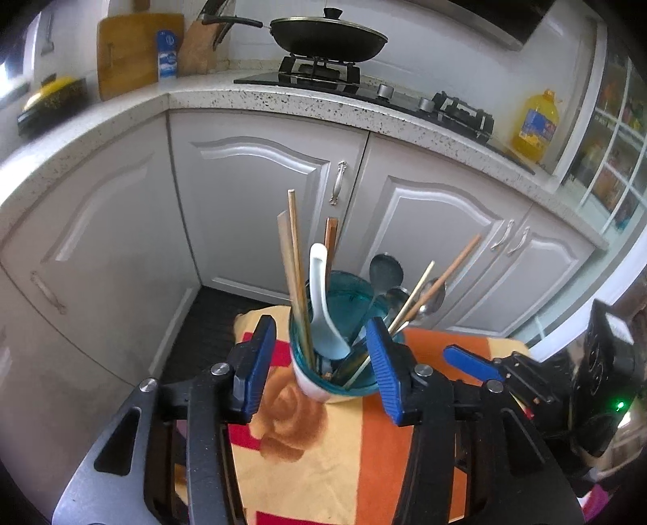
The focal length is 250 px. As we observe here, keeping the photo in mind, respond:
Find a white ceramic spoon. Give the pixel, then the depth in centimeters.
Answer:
(324,307), 21.4 centimeters

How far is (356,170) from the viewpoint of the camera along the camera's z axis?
484 mm

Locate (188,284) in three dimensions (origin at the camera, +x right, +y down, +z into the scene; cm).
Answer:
(-46.2, 7.0, 78.8)

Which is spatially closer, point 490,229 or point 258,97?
point 258,97

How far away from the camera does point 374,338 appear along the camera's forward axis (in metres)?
0.101

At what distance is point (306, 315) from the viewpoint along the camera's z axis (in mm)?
232

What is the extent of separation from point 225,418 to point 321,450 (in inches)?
10.26

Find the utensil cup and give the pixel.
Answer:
[324, 375]

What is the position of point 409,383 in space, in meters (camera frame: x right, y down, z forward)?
(0.028, 0.038, 0.069)

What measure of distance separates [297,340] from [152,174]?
20.04 inches

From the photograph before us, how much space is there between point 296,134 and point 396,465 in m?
0.578

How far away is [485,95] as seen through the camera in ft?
2.202

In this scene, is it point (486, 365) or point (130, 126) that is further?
point (130, 126)

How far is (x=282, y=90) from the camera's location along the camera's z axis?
38.5 cm

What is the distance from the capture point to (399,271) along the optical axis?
0.230 m

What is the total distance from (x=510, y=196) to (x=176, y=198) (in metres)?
0.852

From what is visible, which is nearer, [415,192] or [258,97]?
[258,97]

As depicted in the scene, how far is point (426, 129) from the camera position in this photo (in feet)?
1.217

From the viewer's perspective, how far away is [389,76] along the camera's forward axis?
0.726 metres
